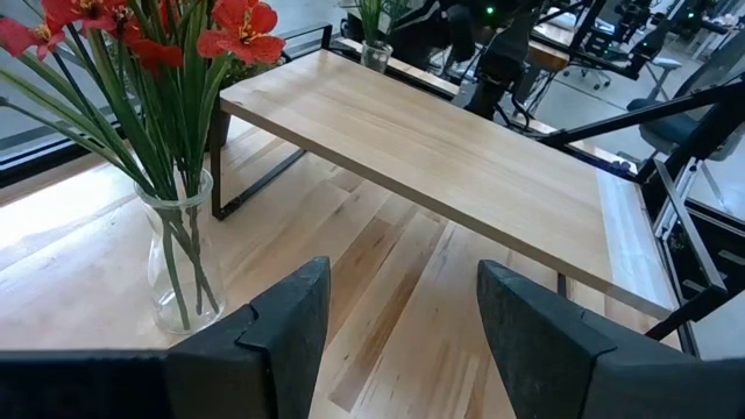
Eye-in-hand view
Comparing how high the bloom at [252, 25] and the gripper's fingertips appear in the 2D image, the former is higher.
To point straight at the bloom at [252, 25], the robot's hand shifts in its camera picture up.
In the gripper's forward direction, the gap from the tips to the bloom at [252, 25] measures 88 mm.
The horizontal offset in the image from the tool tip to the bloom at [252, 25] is 65 mm left.
